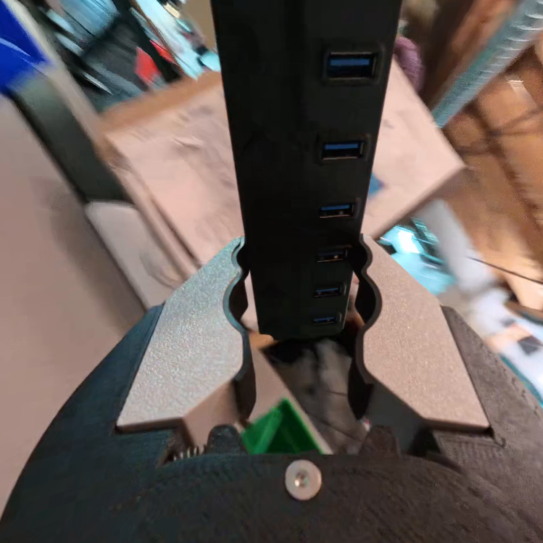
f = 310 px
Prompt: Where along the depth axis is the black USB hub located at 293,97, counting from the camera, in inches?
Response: 3.3 in

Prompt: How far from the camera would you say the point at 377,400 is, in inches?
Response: 2.7 in

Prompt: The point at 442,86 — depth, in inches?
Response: 149.7 in

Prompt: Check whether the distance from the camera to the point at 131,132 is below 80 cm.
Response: yes

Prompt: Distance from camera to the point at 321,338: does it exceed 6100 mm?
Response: no

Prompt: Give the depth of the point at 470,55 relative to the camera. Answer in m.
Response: 2.964 m

